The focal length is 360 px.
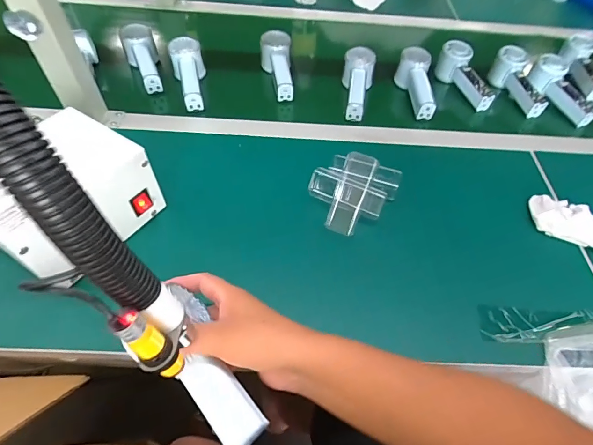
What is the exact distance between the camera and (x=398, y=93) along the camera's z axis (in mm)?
716

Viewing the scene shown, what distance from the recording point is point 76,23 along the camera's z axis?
106.6 cm

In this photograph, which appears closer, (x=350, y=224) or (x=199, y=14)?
(x=350, y=224)

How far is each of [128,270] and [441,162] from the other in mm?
521

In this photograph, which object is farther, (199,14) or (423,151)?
(199,14)

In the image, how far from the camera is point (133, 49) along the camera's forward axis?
677 mm

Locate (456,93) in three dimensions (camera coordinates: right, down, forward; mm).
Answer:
(324, -260, 722)

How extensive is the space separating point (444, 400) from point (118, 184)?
38.9cm

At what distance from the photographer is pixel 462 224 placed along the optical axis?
0.58 metres

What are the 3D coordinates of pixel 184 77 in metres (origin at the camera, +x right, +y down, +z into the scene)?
(-0.190, -0.247, 0.632)

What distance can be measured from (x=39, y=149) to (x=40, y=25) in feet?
1.37

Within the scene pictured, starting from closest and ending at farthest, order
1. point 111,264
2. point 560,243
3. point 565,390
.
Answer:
1. point 111,264
2. point 565,390
3. point 560,243

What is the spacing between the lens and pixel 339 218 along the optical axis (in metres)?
0.47

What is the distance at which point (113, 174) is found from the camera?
41.4 cm

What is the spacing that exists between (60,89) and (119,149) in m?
0.23

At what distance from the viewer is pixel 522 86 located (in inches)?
26.01

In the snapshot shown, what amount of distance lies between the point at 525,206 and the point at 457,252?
0.13m

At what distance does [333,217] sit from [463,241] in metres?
0.26

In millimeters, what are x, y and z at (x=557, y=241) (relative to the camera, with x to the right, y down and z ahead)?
(355, 26, 478)

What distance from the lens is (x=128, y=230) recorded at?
452mm

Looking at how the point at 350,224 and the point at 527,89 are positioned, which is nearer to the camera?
the point at 350,224

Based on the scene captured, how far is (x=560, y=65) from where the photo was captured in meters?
0.69

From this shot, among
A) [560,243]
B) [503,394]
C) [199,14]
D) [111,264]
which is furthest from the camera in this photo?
[199,14]
